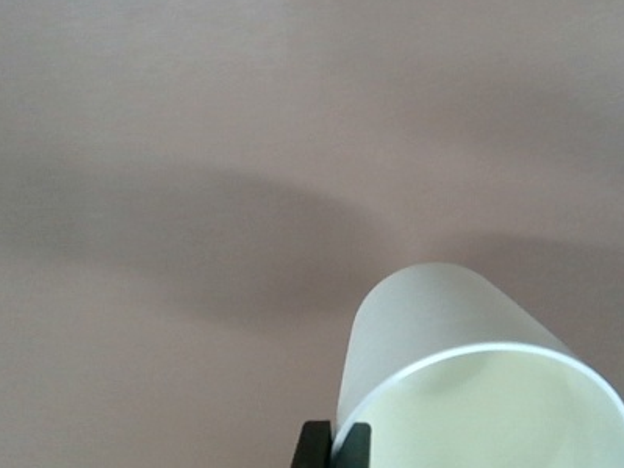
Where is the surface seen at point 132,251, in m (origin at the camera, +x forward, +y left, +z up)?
(0.303, 0.086, -0.009)

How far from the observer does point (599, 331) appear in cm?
28.8

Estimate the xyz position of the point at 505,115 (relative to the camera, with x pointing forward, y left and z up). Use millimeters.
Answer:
(263, -86, 53)

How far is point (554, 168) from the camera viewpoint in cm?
26.8

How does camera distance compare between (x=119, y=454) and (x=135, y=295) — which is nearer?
(x=135, y=295)

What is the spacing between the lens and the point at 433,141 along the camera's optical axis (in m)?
0.27

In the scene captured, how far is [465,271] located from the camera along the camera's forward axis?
227 millimetres

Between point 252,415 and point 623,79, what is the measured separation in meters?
0.24

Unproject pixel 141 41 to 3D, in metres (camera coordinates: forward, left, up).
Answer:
(0.273, 0.073, 0.083)

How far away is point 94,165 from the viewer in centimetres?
29.2

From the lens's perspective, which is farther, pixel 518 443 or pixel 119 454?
pixel 119 454

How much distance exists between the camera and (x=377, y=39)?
0.26 m

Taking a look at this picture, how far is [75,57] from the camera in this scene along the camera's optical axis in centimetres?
27.8

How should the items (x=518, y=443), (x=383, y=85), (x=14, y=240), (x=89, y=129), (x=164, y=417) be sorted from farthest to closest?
(x=164, y=417)
(x=14, y=240)
(x=89, y=129)
(x=383, y=85)
(x=518, y=443)

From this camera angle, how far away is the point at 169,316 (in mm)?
311

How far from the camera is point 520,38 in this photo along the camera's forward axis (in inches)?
9.98

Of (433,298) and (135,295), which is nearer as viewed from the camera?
(433,298)

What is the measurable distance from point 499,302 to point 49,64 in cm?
22.1

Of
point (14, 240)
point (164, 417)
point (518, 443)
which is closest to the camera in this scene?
point (518, 443)

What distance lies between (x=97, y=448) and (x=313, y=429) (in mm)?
229

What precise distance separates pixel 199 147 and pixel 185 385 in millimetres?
125

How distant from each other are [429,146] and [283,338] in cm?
12.0

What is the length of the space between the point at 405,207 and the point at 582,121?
0.09 m
